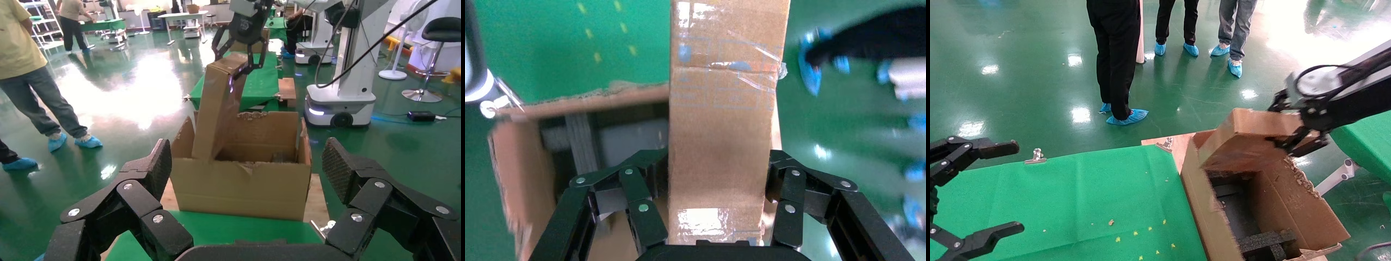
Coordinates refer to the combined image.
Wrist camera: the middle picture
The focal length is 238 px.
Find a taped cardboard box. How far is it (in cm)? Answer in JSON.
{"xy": [720, 108], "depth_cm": 11.5}
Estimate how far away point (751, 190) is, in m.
0.124
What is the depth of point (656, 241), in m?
0.073
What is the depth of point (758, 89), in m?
0.115
